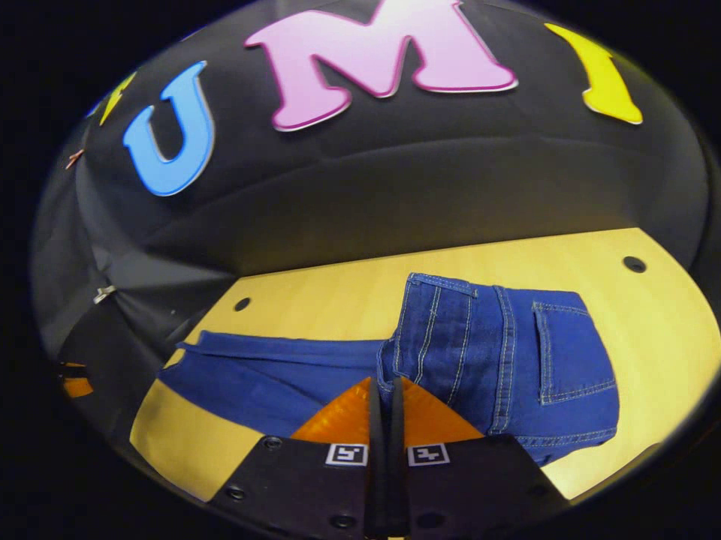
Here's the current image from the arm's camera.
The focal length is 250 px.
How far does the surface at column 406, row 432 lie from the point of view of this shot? about 7.6 centimeters
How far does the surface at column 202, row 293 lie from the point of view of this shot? about 70.0 centimeters
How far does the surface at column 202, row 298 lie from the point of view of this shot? about 71.0 centimeters
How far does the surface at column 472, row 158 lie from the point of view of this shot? about 29.8 centimeters
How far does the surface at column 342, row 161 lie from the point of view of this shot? about 33.7 centimeters
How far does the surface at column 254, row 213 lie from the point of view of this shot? about 43.0 centimeters
